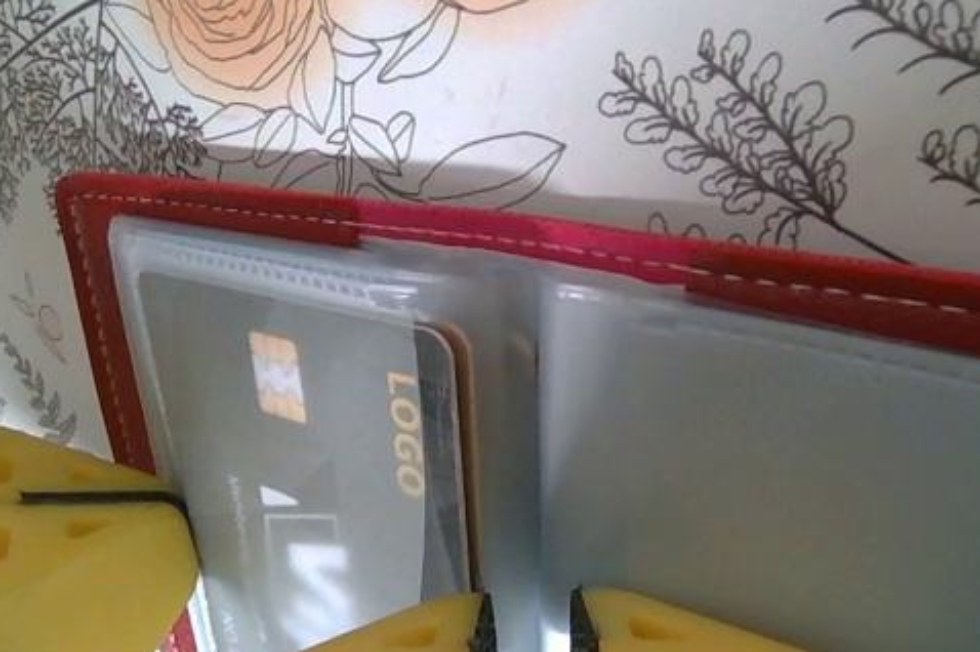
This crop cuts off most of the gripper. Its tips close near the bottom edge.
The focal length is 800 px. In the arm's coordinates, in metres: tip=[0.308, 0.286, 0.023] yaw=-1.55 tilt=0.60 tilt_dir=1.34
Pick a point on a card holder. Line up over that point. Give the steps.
Card holder: pixel (896, 470)
Where the gripper would land: (551, 607)
Gap right in the image ≈ 0.037 m
Gap up in the image ≈ 0.028 m
Image right, in the arm's axes = (cos(yaw), sin(yaw)) = (cos(-1.55), sin(-1.55)) = (0.021, -1.000)
Image up, in the arm's axes = (-sin(yaw), cos(yaw)) = (1.000, 0.021)
Move = gap right × image right + gap up × image up = 0.037 × (0.021, -1.000) + 0.028 × (1.000, 0.021) = (0.029, -0.036) m
Goal = tip + move = (0.308, 0.286) + (0.029, -0.036) = (0.337, 0.250) m
Length of the move = √(0.029² + (-0.036)²) = 0.046 m
Lined up already (within 0.02 m)? 0.046 ≥ 0.02, so no
